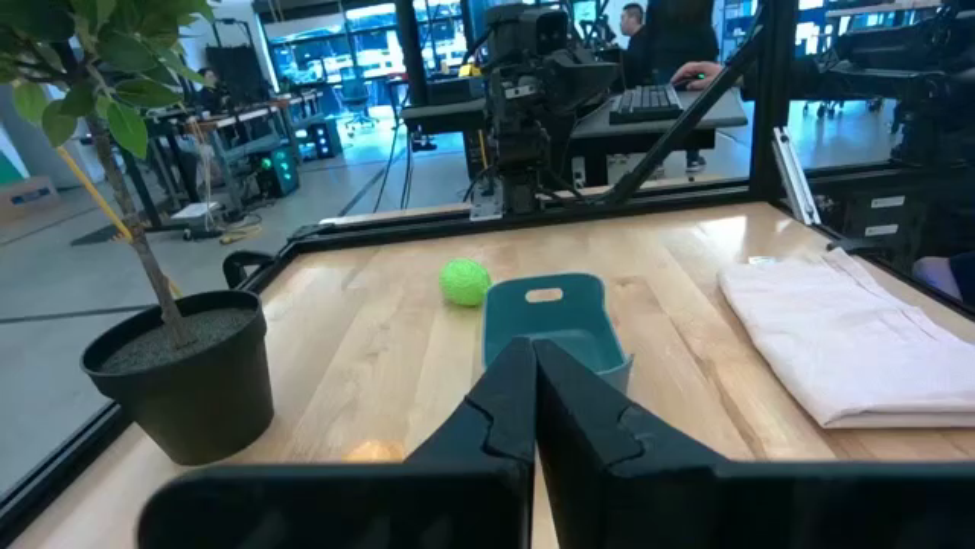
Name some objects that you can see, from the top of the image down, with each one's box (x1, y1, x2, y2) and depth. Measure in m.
potted plant: [0, 0, 273, 465], 0.327 m
black office chair: [340, 76, 376, 136], 4.801 m
cardboard box: [0, 177, 59, 224], 4.893 m
folded white cloth: [719, 249, 975, 429], 0.364 m
green ball: [440, 259, 492, 307], 0.523 m
teal plastic bin: [483, 273, 632, 393], 0.438 m

